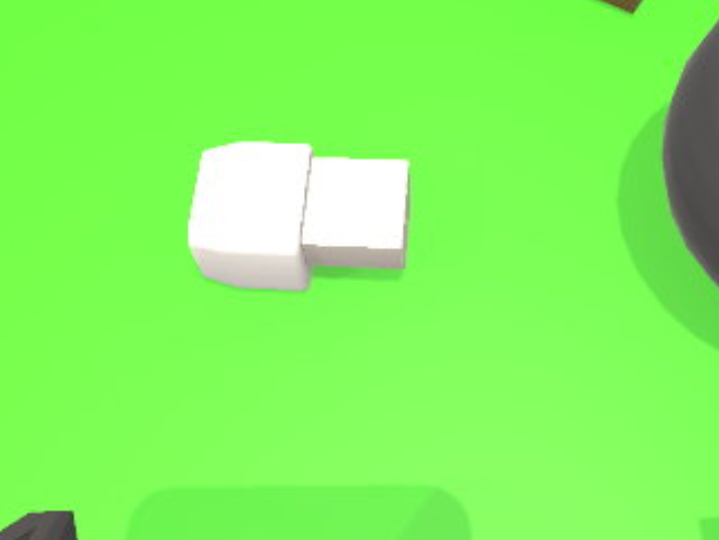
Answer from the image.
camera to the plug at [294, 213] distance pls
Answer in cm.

16.2 cm

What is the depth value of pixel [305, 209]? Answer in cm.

16.5 cm

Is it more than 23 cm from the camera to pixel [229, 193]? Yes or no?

no

